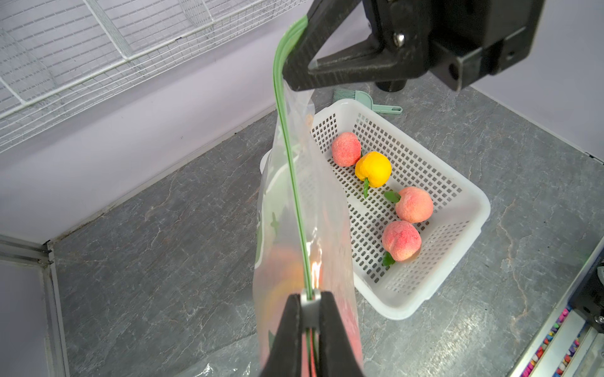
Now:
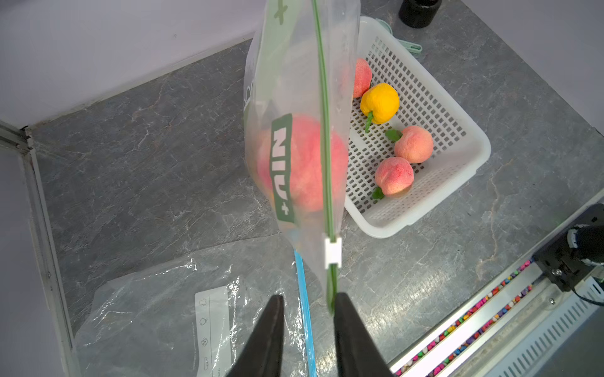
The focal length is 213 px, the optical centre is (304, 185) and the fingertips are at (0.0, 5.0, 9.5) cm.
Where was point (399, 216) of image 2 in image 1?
[415, 289]
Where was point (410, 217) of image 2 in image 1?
[427, 290]
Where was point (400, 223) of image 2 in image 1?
[418, 299]
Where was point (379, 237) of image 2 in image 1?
[398, 318]
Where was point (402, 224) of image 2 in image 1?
[420, 300]
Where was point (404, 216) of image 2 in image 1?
[420, 290]
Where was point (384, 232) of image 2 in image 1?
[403, 313]
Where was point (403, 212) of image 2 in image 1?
[418, 284]
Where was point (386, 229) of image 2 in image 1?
[404, 309]
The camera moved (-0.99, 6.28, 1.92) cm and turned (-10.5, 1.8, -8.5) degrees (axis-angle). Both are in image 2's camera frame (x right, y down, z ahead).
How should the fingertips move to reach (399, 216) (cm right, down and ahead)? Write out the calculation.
In image 1: (415, 289)
Lens distortion: small, but non-square pixels can throw off triangulation
Depth by eye: about 31.9 cm
Right of the camera: about 14.2 cm
Down from the camera: about 4.3 cm
From the fingertips = (right, down, depth) - fingertips = (14.2, 4.3, 31.9) - (0.0, 5.0, 9.5) = (14.2, -0.7, 22.4) cm
Is that point where the fingertips would close? no
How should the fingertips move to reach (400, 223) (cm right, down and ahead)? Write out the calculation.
In image 1: (418, 299)
Lens distortion: small, but non-square pixels can throw off triangulation
Depth by eye: about 30.4 cm
Right of the camera: about 13.7 cm
Down from the camera: about 5.1 cm
From the fingertips = (right, down, depth) - fingertips = (13.7, 5.1, 30.4) - (0.0, 5.0, 9.5) = (13.7, 0.1, 20.9) cm
Is that point where the fingertips would close? no
